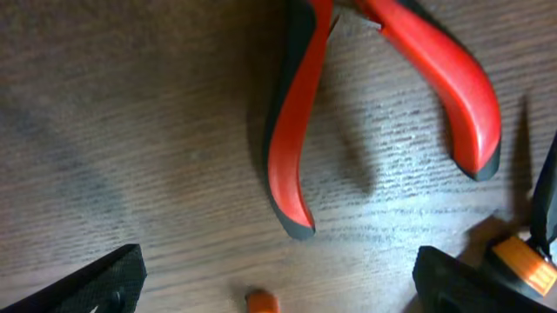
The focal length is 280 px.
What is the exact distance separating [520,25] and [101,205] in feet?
0.492

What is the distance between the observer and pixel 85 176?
9.8 centimetres

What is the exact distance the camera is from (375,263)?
130mm

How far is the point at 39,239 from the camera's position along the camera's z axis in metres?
0.111

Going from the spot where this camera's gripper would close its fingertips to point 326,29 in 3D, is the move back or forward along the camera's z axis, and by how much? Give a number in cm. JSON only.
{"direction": "back", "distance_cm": 2.6}

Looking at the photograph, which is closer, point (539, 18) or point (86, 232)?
point (539, 18)

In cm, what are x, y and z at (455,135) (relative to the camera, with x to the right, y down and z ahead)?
(6.1, -0.7, 9.5)

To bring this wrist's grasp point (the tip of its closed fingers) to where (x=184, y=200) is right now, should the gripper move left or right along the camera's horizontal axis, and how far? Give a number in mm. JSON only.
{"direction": "left", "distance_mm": 34}

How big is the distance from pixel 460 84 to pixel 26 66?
121mm

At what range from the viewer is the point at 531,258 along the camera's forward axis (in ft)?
0.369

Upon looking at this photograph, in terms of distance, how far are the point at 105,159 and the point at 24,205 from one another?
39mm

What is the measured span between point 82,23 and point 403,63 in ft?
0.300

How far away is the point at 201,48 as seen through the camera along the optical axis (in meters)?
0.080

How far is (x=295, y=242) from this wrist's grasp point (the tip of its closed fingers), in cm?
2.7

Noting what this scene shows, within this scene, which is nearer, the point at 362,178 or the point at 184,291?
the point at 362,178

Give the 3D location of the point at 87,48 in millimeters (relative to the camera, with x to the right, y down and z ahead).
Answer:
(-52, -30, 78)

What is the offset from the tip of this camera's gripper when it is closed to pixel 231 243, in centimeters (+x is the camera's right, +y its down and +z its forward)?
(-1.8, 0.2, 2.3)

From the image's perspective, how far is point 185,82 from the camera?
8.4cm

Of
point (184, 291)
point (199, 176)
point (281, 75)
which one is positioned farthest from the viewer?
point (184, 291)

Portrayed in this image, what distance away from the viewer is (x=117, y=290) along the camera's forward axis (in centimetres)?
8.1

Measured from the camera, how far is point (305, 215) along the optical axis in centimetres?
9.6

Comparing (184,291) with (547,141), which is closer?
(547,141)

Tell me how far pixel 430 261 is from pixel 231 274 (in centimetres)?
8.2

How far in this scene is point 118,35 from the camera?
7.7 centimetres

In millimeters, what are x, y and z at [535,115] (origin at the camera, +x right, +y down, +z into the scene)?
(90, -14, 97)

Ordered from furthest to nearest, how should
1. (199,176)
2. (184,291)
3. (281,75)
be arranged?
(184,291) > (199,176) > (281,75)

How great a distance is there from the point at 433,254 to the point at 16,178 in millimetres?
139
